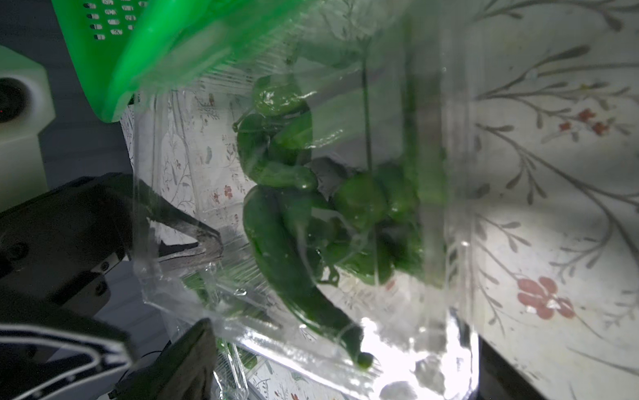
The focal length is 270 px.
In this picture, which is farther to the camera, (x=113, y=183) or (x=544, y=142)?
(x=113, y=183)

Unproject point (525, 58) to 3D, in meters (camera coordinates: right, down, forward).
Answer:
(0.078, -0.049, 0.095)

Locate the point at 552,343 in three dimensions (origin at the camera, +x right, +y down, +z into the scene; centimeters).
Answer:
(10.1, 5.7, 11.7)

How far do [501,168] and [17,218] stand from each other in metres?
0.231

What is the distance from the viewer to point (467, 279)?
137 millimetres

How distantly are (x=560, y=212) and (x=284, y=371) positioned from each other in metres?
0.313

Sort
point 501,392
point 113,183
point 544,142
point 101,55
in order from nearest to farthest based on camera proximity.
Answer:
point 501,392
point 544,142
point 113,183
point 101,55

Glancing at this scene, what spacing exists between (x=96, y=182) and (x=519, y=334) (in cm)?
25.0

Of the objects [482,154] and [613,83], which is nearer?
[613,83]

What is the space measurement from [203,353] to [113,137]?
697 millimetres

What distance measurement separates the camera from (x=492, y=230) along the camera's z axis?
0.122 meters

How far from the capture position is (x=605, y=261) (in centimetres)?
9.7

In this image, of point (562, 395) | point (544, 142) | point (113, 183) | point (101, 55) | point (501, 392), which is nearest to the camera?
point (501, 392)

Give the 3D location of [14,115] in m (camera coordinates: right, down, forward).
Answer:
(-0.148, -0.039, 0.139)

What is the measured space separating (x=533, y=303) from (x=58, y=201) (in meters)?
0.247

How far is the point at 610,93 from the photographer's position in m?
0.083

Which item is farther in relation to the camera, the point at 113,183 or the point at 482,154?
the point at 113,183

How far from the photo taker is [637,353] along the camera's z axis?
9.8cm

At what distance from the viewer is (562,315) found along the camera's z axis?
0.112 meters

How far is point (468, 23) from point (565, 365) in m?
0.140

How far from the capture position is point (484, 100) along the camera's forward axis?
10.9cm

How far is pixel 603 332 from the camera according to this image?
10.3 cm

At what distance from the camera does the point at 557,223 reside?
0.340 feet
